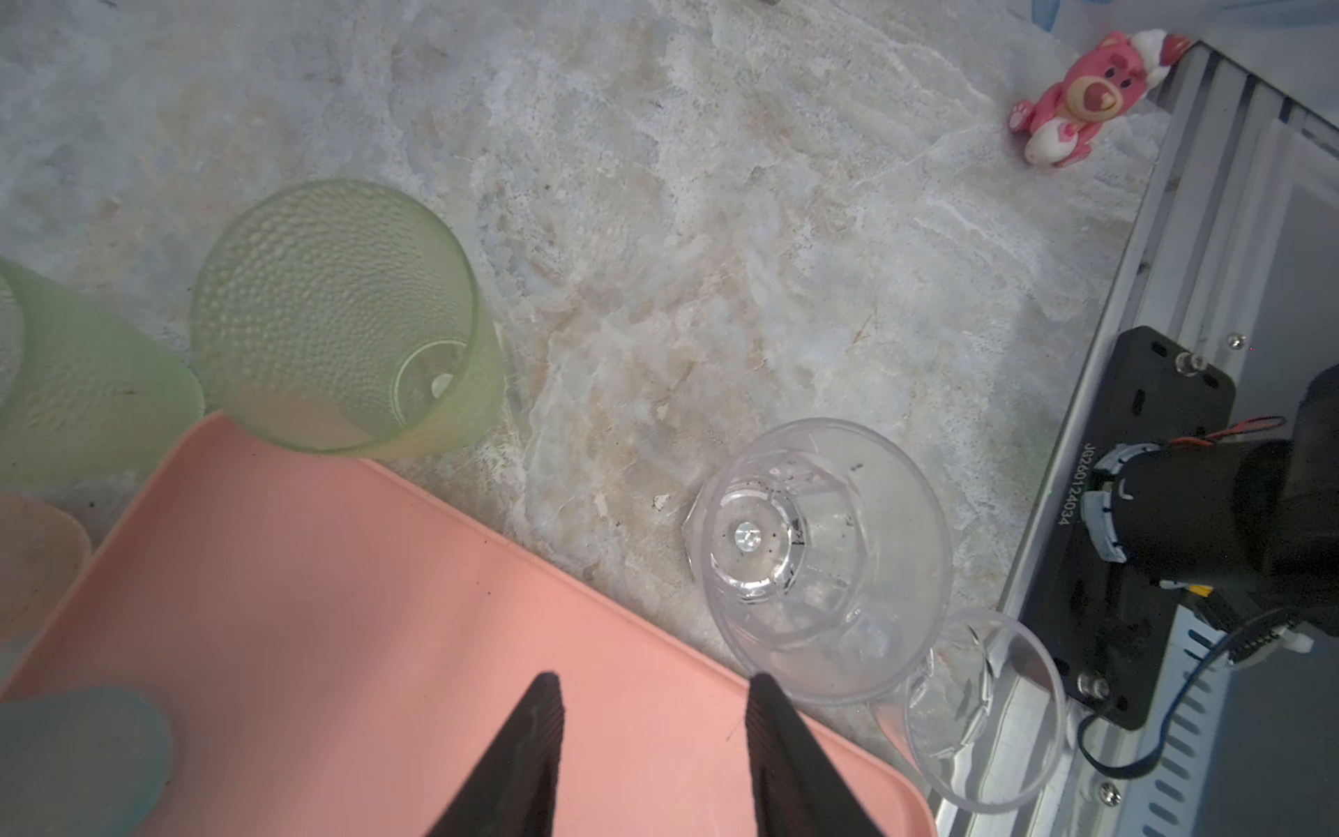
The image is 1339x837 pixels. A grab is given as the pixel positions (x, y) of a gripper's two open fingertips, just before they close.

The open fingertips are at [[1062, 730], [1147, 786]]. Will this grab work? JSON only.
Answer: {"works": true}

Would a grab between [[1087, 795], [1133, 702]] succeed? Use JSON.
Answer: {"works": true}

